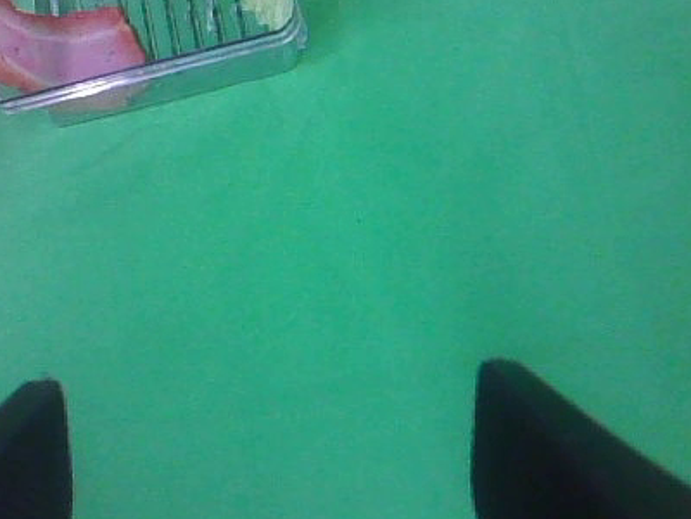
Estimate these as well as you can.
Imagine arms parked at each side of the frame. Which arm, right or left, would need to stretch more to reach the bacon strip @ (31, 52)?

right

The bacon strip would fall on which page of a book spread, right or left, if the image is printed mirrored?

right

